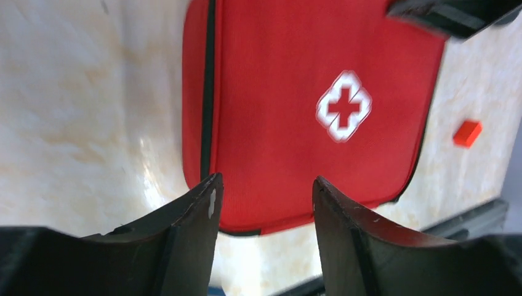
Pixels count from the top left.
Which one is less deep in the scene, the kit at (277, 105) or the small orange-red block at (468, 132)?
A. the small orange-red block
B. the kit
B
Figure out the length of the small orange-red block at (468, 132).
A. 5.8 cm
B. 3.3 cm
A
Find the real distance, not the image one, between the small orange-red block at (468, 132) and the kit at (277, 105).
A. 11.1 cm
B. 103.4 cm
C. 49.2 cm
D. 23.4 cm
C
